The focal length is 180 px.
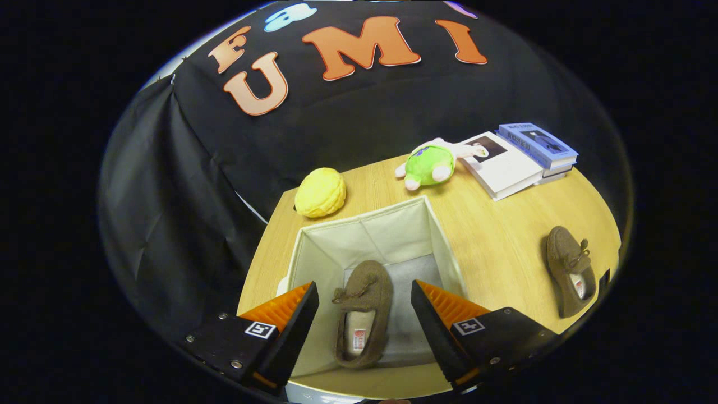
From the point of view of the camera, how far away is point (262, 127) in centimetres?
65.1

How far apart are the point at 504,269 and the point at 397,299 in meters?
0.206

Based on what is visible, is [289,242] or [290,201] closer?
[289,242]

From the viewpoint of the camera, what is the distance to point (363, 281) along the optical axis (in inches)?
12.11

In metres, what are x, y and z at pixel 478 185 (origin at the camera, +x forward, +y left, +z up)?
(0.435, -0.313, 0.076)

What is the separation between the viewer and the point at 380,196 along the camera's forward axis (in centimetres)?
54.0

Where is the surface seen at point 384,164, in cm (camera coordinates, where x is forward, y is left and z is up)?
(69.1, -7.8, 20.2)

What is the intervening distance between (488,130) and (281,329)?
923mm

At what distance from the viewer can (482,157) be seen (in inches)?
17.06

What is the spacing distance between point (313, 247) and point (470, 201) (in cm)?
37.9

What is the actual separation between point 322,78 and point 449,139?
1.903 ft

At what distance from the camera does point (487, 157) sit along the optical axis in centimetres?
42.2

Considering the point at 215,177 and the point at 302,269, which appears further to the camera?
the point at 215,177

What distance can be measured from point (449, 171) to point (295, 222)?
0.542 metres

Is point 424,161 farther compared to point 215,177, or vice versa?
point 215,177

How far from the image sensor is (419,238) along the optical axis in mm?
282

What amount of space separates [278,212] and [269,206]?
310 millimetres

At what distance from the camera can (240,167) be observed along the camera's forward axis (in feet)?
2.639

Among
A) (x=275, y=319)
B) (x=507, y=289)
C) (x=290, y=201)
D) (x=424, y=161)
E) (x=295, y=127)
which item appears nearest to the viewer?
(x=275, y=319)

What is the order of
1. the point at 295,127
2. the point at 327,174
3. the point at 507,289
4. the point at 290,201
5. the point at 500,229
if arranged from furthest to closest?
the point at 290,201 > the point at 295,127 > the point at 327,174 > the point at 500,229 > the point at 507,289

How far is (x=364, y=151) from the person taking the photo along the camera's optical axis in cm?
74.3

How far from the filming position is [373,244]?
11.63 inches

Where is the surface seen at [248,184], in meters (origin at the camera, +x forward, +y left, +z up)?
(0.886, 0.654, 0.163)
